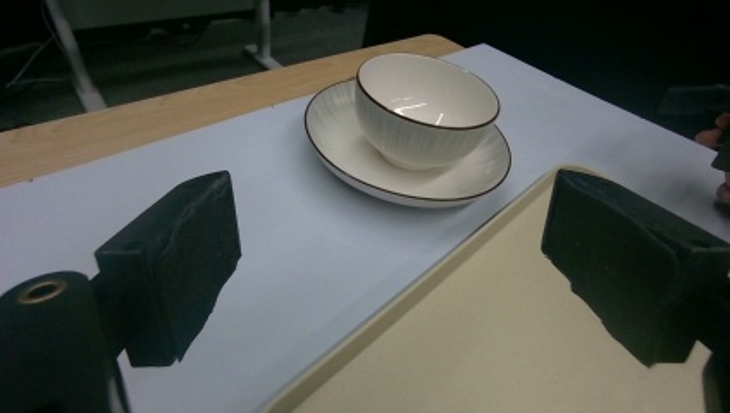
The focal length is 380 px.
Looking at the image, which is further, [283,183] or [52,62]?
[52,62]

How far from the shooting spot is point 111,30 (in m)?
1.647

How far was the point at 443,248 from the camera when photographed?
27.8 centimetres

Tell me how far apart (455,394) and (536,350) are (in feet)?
0.209

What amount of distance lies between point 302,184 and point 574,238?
237 mm

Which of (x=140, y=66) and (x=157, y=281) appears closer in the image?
(x=157, y=281)

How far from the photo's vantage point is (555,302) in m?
0.256

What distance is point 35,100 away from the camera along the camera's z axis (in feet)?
4.361

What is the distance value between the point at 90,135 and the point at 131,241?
0.345 metres

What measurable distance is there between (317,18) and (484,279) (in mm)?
2449

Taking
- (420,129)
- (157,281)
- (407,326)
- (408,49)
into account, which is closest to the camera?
(157,281)

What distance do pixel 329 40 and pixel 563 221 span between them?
2.259 meters

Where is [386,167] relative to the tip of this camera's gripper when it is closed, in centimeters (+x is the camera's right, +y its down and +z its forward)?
(1.4, -2.9, 21.9)

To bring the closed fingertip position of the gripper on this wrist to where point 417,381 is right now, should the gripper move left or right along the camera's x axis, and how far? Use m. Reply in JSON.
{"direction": "right", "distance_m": 0.024}

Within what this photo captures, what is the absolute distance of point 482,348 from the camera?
223 mm

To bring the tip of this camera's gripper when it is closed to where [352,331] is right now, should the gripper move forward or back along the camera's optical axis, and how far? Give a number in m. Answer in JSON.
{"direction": "forward", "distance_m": 0.111}

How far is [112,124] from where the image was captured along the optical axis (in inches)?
13.63

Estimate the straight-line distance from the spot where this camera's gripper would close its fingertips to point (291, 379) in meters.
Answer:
0.134

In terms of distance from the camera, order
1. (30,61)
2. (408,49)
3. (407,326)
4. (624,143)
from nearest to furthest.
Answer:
(407,326)
(624,143)
(408,49)
(30,61)

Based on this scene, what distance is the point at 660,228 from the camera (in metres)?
0.069

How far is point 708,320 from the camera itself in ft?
0.210

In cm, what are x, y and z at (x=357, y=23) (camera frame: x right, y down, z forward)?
(-5.1, -117.5, 238.2)

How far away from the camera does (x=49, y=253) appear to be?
0.729 feet

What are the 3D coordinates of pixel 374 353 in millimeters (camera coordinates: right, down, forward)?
(5, 82, 209)

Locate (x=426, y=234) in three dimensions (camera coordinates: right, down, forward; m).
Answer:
(0.046, 0.021, 0.284)

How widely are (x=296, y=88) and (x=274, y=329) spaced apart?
317 millimetres

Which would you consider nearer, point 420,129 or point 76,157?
point 420,129
